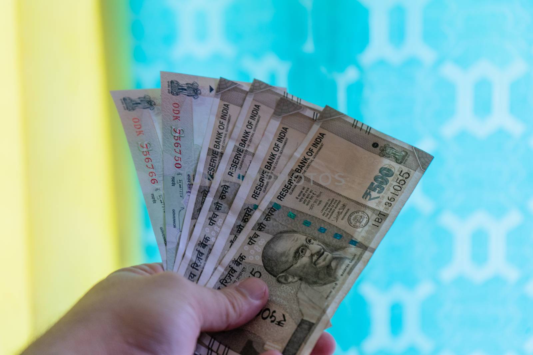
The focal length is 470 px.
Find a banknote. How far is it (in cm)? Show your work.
Position in the image: (231, 173)
Opposite edges: (188, 277), (267, 84)
Apparent size = √((267 - 188)² + (277 - 84)²) = 209 px
Physical size ≈ 11.8 cm
Depth = focal length × physical size / apparent size = 470 × 11.8 / 209 = 26.5 cm
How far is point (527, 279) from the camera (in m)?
0.337
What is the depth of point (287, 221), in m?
0.259
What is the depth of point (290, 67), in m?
0.342
